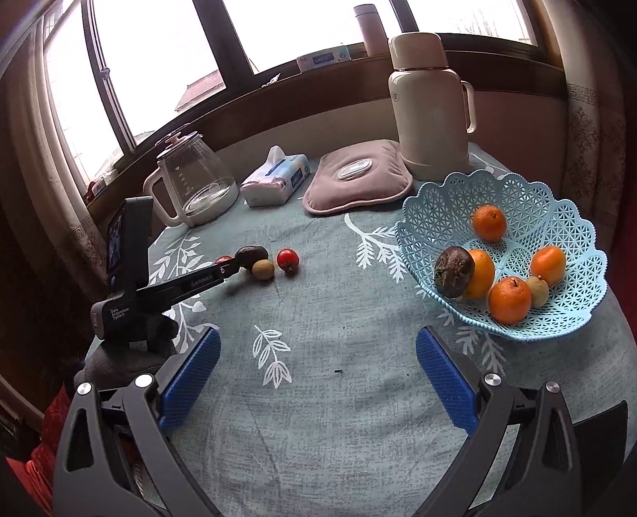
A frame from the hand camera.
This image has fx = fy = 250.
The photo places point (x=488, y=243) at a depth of 0.22 metres.
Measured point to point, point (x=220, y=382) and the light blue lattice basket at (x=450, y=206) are 0.31 metres apart.
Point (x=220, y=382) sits 0.20 metres from the camera.
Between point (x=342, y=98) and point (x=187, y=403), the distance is 0.62 metres.
